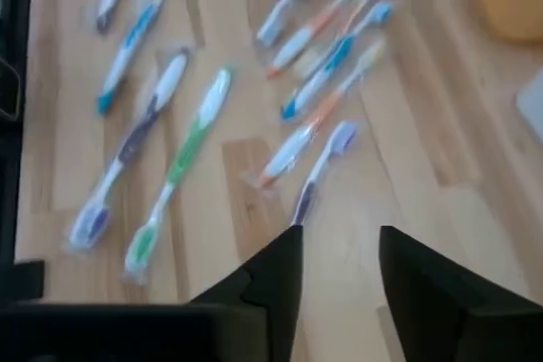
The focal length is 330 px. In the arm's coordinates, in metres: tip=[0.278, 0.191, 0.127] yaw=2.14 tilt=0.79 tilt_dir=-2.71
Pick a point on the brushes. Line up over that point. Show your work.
Brushes: pixel (292, 148)
Where the gripper would land: (298, 286)
Error right in the picture ≈ -0.008 m
Error up in the picture ≈ 0.106 m
Picture right, in the arm's axes = (cos(yaw), sin(yaw)) = (cos(2.14), sin(2.14)) = (-0.539, 0.842)
Picture up, in the arm's axes = (-sin(yaw), cos(yaw)) = (-0.842, -0.539)
Move = error right * picture right + error up * picture up = -0.008 * (-0.539, 0.842) + 0.106 * (-0.842, -0.539) = (-0.085, -0.064) m
Goal = tip + move = (0.278, 0.191) + (-0.085, -0.064) = (0.193, 0.127) m
Length of the move = sqrt((-0.085)^2 + (-0.064)^2) = 0.106 m
Already lined up (within 0.02 m)? 0.106 >= 0.02, so no
